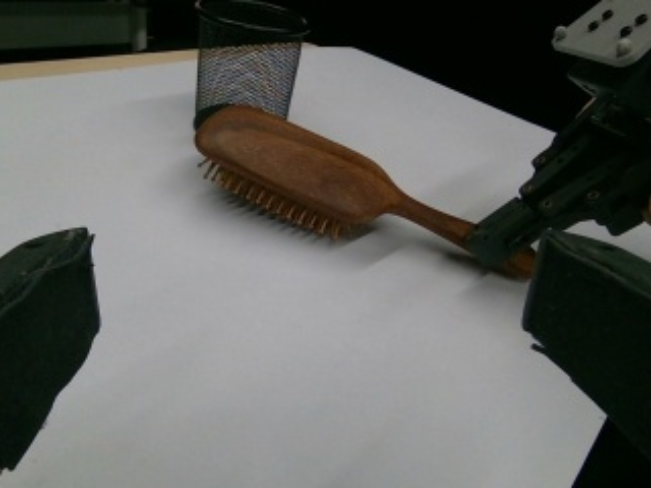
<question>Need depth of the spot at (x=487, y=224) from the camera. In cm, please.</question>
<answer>~27.8 cm</answer>
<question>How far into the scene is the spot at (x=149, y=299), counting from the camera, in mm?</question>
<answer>~221 mm</answer>
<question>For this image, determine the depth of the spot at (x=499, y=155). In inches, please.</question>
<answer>~19.1 in</answer>
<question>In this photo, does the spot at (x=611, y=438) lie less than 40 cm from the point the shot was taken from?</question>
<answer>yes</answer>
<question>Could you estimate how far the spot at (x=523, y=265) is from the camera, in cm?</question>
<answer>~30.3 cm</answer>
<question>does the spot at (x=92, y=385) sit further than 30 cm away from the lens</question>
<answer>no</answer>
